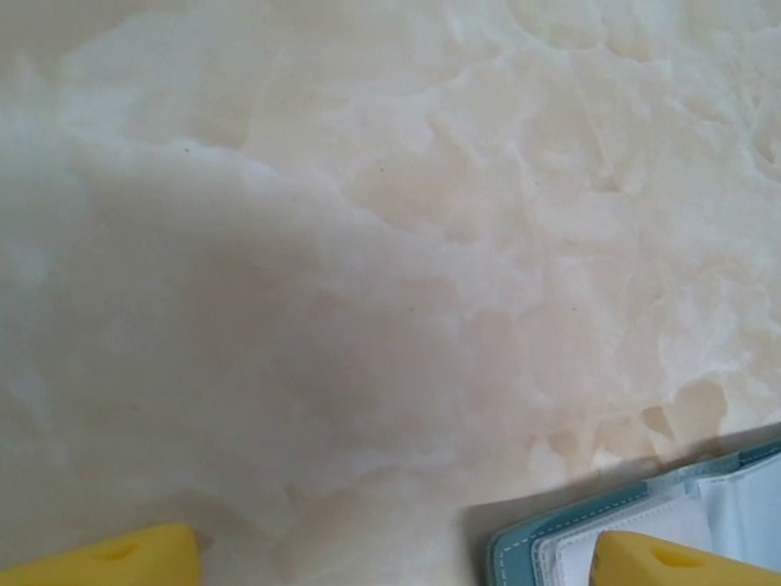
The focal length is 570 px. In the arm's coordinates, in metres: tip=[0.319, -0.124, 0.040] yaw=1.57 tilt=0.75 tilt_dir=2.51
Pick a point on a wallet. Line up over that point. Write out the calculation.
Wallet: at (768, 506)
Spot straight below the gripper: (332, 528)
Offset right in the picture ≈ 0.142 m
Offset up in the picture ≈ -0.004 m
Picture right, in the arm's axes = (cos(yaw), sin(yaw)) = (cos(1.57), sin(1.57)) = (0.001, 1.000)
Picture up, in the arm's axes = (-sin(yaw), cos(yaw)) = (-1.000, 0.001)
Move = offset right * picture right + offset up * picture up = 0.142 * (0.001, 1.000) + (-0.004) * (-1.000, 0.001) = (0.004, 0.142) m
Target = tip + move = (0.319, -0.124) + (0.004, 0.142) = (0.323, 0.018) m
Distance to move = sqrt(0.004^2 + 0.142^2) = 0.142 m
Lined up before the move (within 0.02 m)? 0.142 >= 0.02, so no
